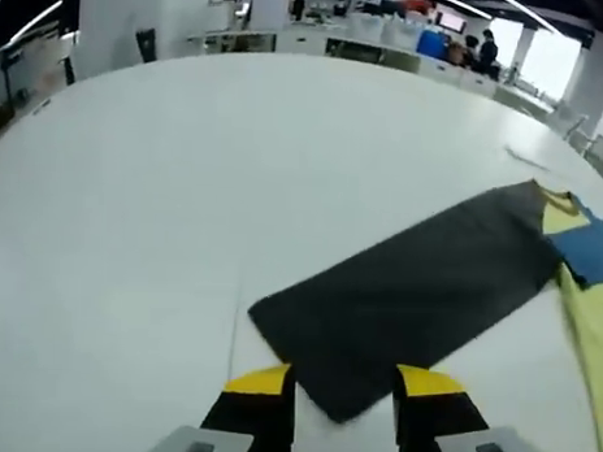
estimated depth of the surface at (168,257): 18.9 cm
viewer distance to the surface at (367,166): 29.7 cm
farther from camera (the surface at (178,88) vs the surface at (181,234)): the surface at (178,88)
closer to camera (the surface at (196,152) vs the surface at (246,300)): the surface at (246,300)
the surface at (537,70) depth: 393.5 cm
